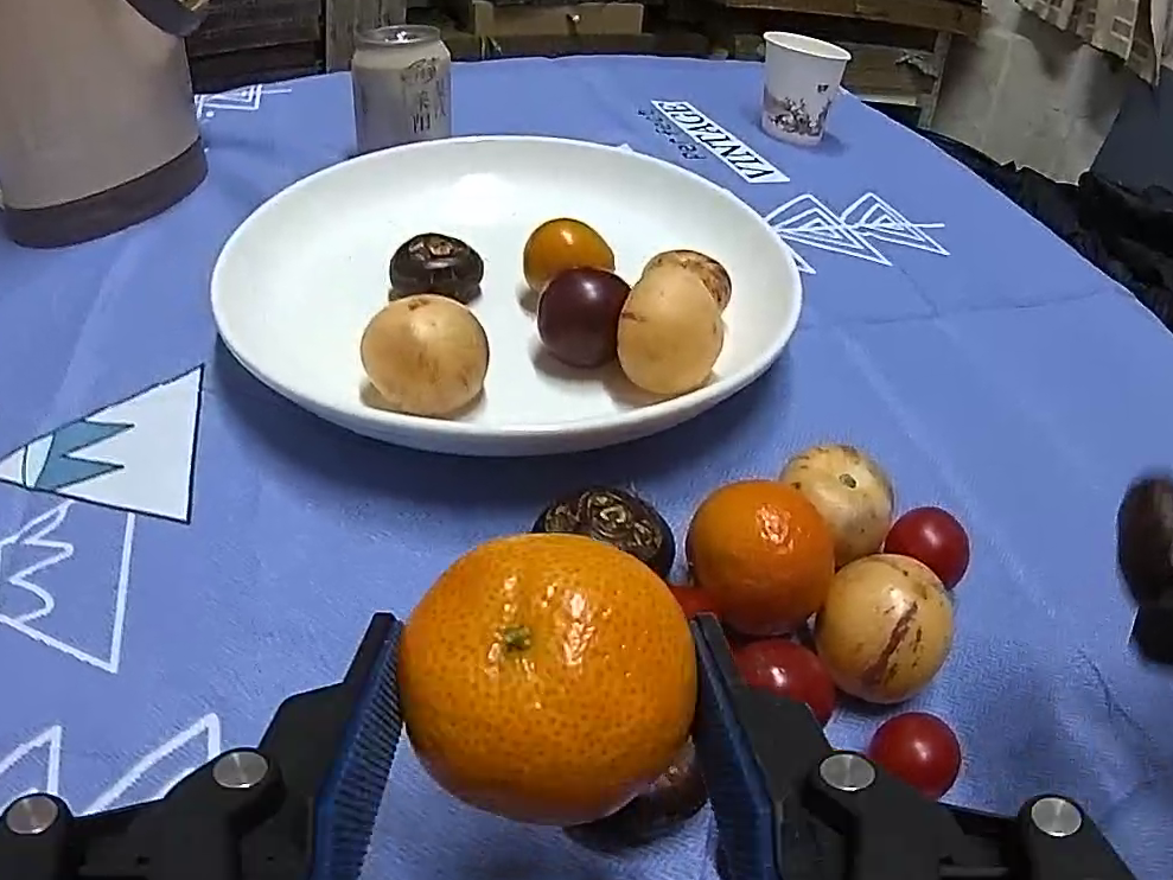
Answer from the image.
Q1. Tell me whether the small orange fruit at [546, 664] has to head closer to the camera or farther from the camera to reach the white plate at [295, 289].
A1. Farther

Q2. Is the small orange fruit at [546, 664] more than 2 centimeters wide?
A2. Yes

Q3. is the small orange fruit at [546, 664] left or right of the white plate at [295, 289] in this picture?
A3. Right

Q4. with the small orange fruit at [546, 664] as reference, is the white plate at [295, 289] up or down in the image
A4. Up

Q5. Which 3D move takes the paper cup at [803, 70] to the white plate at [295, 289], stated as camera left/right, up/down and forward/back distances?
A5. Left by 31.6 centimeters / down by 22.1 centimeters / back by 17.3 centimeters

